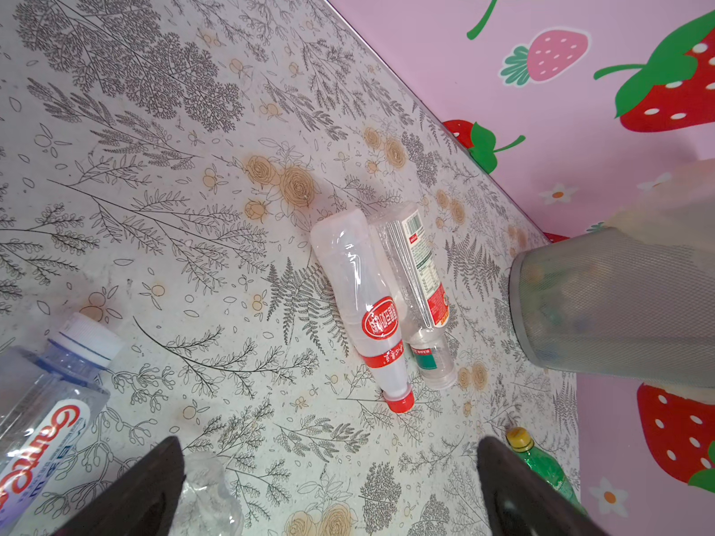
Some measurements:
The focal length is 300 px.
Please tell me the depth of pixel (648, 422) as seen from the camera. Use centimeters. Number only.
63.5
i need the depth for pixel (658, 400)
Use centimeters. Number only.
64.2
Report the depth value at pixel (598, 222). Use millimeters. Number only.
704
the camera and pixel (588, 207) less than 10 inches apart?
no
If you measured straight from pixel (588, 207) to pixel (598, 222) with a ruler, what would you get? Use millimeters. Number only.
63
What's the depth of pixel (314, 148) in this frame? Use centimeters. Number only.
33.6
